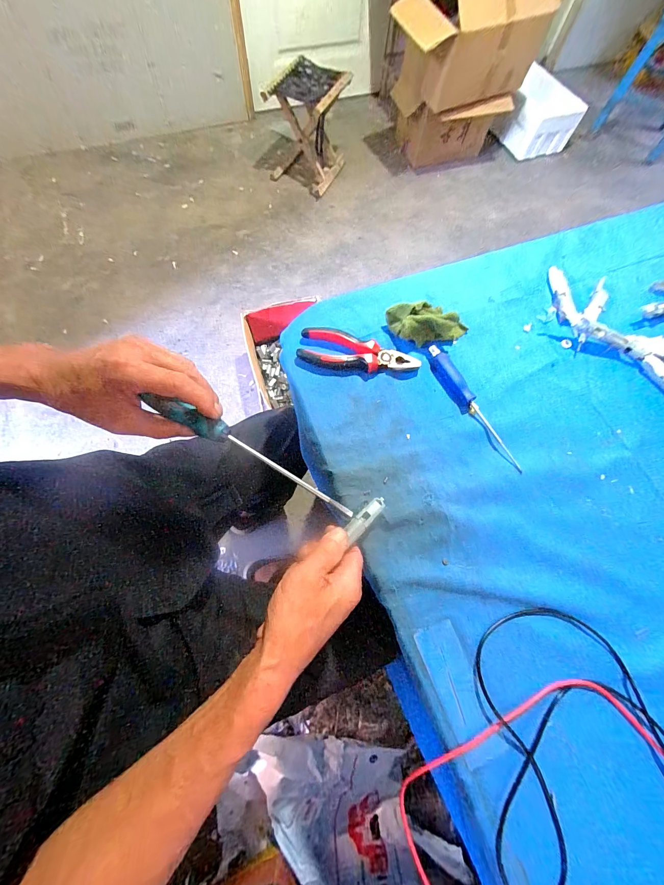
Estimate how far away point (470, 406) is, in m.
0.398
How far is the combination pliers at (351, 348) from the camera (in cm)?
42.4
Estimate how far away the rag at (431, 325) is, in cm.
43.1
